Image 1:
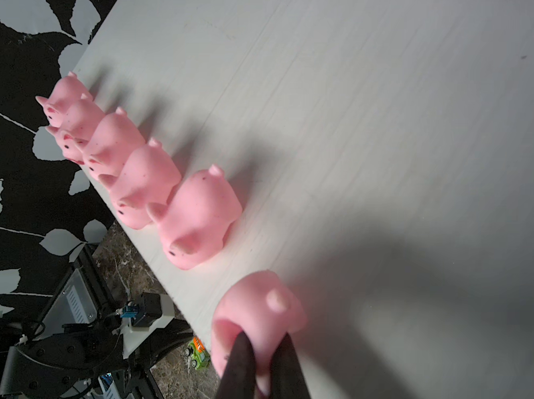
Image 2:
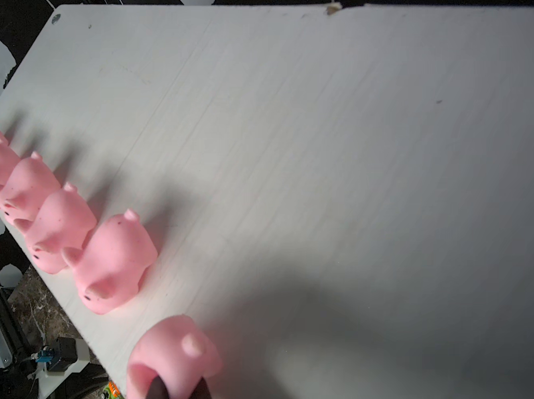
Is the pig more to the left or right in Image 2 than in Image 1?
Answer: left
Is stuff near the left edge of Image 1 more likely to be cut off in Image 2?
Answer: yes
